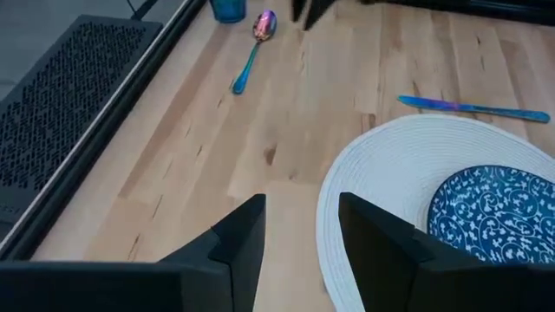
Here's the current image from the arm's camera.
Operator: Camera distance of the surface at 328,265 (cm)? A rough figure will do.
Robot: 31
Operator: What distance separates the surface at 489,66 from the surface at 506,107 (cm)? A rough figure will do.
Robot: 9
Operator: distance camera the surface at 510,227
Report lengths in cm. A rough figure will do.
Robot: 33
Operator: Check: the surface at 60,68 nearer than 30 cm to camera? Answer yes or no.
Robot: No
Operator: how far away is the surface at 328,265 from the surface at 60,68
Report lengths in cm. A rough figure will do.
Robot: 77
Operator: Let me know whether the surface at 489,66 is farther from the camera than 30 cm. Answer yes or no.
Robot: Yes
